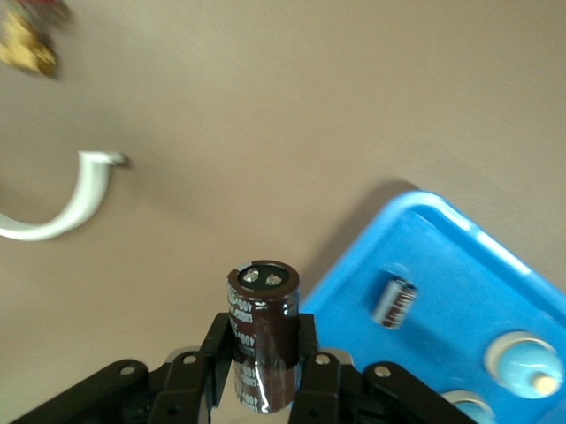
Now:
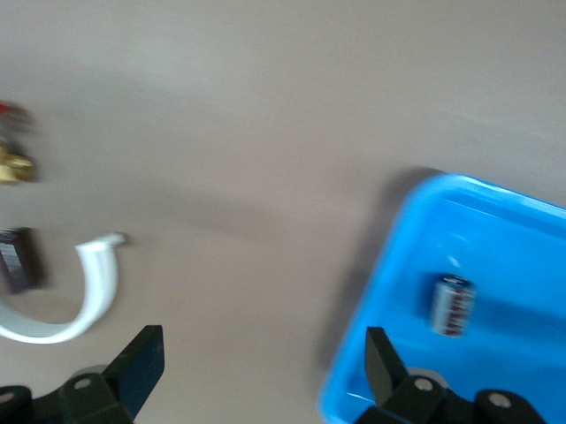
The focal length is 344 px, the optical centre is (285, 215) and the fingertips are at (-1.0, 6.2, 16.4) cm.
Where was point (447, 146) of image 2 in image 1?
[432, 171]
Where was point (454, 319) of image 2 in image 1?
[393, 313]
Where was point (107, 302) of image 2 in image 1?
[85, 216]
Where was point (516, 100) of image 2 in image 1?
[494, 151]
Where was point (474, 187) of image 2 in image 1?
[444, 210]
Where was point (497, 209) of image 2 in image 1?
[456, 234]
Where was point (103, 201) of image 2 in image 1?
[116, 120]
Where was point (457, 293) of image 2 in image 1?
[403, 293]
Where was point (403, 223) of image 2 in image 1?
[379, 222]
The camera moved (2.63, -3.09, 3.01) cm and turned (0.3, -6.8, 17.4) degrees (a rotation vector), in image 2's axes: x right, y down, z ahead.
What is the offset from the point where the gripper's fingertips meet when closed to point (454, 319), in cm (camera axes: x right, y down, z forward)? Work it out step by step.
Match in image 1: (393, 313)
Lens distortion: small
Without the rotation = (393, 313) rotated by (-0.3, 6.8, -17.4) degrees = (466, 275)
Shift in y = 275 − 319 = -44 px
Pixels from centre = 275 − 215 = 60 px
Depth = (focal length × move down − pixels from centre × move ahead) / shift = (344 × (-3.09) − 60 × 3.01) / (-44) = (-1062.96 − 180.6) / (-44) = -1243.56 / (-44) = 28.3 cm
Right of the camera = (x − centre x) × depth / focal length = (454 − 285) × 28.3 / 344 = 13.9 cm
Down from the camera = (y − centre y) × depth / focal length = (319 − 215) × 28.3 / 344 = 8.6 cm
Offset = (right, down, depth) − fingertips = (13.9, 8.6, 28.3) − (-1.0, 6.2, 16.4) = (14.9, 2.4, 11.9) cm
Between the fingers? no
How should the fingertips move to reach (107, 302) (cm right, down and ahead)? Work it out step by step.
Match in image 1: (85, 216)
Lens distortion: small
Without the rotation = (85, 216) rotated by (-0.3, 6.8, -17.4) degrees = (145, 268)
Shift in x = 145 − 107 = 38 px
Pixels from centre = 145 − 285 = -140 px
Depth = (focal length × move right − pixels from centre × move ahead) / shift = (344 × 2.63 − (-140) × 3.01) / 38 = (904.72 − (-421.4)) / 38 = 1326.12 / 38 = 34.9 cm
Right of the camera ≈ -18.2 cm
Down from the camera ≈ 8.9 cm
Offset = (right, down, depth) − fingertips = (-18.2, 8.9, 34.9) − (-1.0, 6.2, 16.4) = (-17.2, 2.7, 18.5) cm
Between the fingers? no
